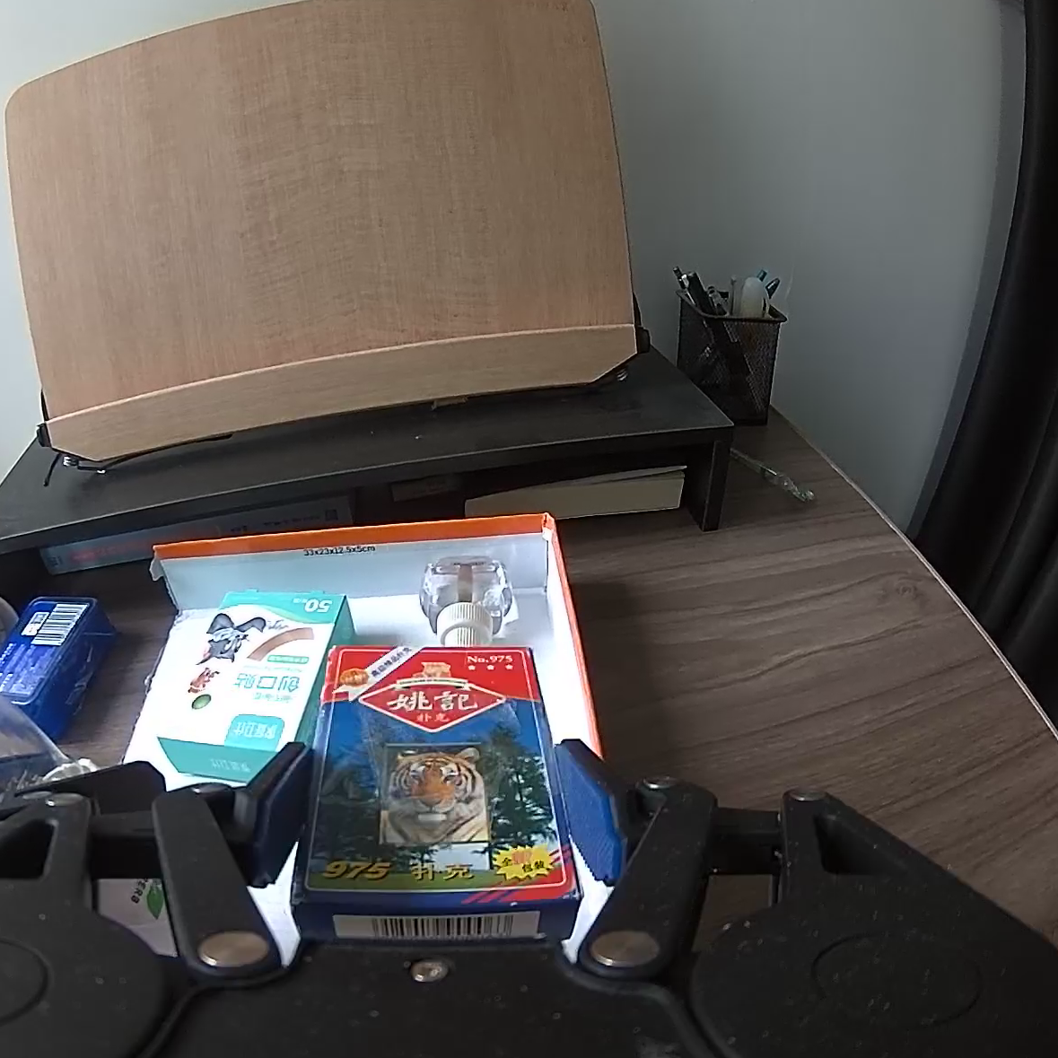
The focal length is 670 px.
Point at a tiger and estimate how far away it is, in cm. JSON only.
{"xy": [437, 802], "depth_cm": 12.9}
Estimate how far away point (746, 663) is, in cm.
32.5
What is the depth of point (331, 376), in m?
0.38
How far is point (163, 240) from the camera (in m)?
0.35
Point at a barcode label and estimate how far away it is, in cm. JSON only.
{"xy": [64, 616], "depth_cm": 36.2}
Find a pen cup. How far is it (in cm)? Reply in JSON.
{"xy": [727, 356], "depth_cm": 47.9}
